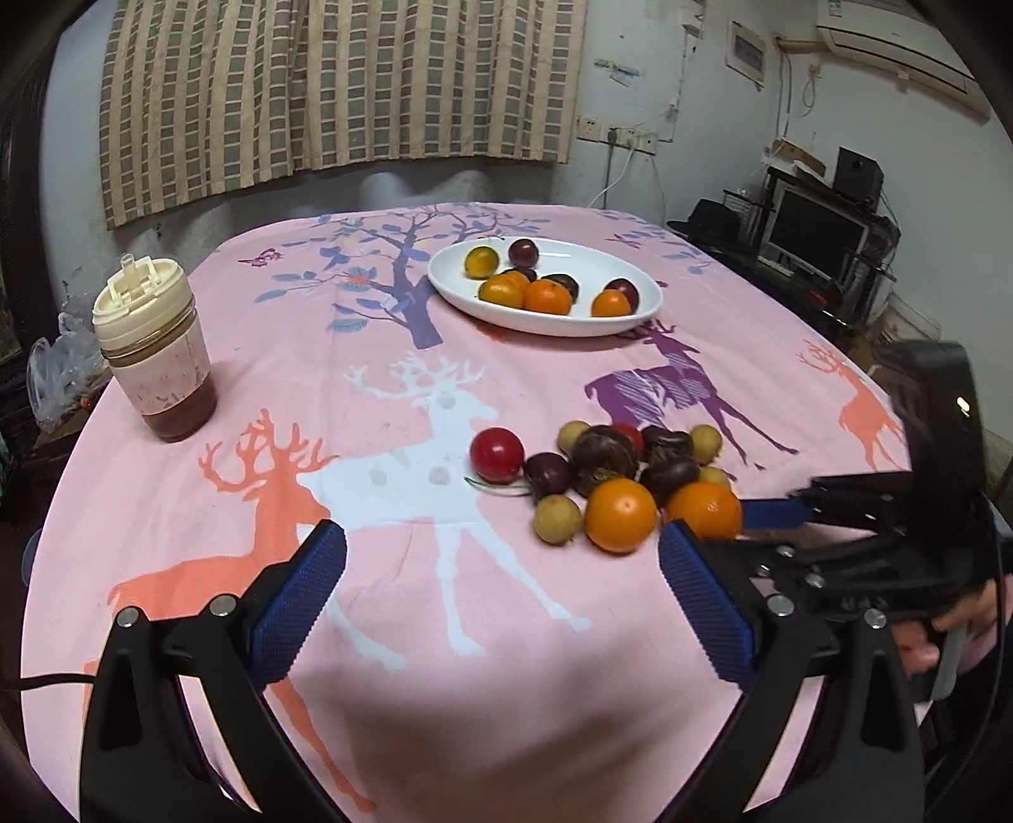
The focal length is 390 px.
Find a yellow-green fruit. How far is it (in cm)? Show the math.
Pixel: (557, 515)
Opposite edges: (538, 536), (573, 501)
Apparent size = sqrt((573 - 538)**2 + (536 - 501)**2) = 49 px
True size ~ 2.4 cm
Distance = focal length * true size / apparent size = 390 * 2.4 / 49 = 19.1 cm
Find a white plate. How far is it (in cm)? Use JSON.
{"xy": [589, 267], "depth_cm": 47.0}
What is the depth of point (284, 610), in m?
0.07
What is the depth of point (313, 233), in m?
0.54
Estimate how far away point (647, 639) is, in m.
0.15
